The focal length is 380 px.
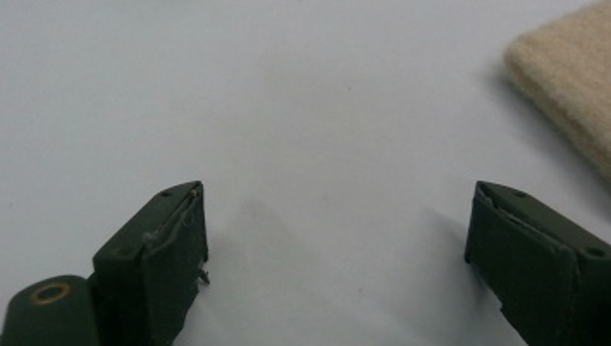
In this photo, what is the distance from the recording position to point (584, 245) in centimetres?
6.3

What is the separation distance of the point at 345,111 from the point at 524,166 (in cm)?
6.3

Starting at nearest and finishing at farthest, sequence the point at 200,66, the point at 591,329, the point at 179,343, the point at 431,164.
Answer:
the point at 591,329
the point at 179,343
the point at 431,164
the point at 200,66

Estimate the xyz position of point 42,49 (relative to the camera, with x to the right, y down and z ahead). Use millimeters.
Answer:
(-107, -50, 152)

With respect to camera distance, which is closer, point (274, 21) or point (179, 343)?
point (179, 343)

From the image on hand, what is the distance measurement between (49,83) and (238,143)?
0.264 feet

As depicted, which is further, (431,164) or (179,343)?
(431,164)

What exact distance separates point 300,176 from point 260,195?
0.56 inches

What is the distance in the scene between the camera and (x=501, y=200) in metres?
0.081

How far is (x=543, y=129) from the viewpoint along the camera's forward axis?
0.428ft

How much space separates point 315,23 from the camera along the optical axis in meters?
0.158

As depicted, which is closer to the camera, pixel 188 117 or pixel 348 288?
pixel 348 288

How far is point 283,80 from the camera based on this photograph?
0.468 feet

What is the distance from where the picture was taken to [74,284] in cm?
6.3

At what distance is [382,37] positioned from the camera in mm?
153

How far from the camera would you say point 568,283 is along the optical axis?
0.061m

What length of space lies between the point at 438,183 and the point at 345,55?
0.063 m

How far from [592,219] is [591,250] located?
0.219 feet

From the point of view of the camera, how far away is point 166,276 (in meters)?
0.070

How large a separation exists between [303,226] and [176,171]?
0.046m

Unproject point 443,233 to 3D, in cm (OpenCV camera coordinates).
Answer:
(4.2, 1.8, 11.2)

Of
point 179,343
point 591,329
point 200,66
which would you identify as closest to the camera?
point 591,329

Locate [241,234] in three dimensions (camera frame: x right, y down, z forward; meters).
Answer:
(-0.019, 0.019, 0.112)
